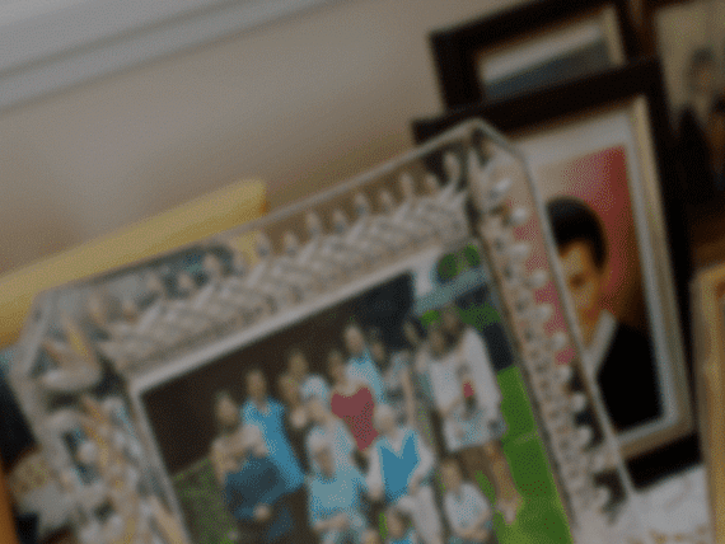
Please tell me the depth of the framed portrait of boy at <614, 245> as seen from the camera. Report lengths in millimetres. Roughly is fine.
639 mm
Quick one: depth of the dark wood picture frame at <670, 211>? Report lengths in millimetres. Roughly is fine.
641 mm
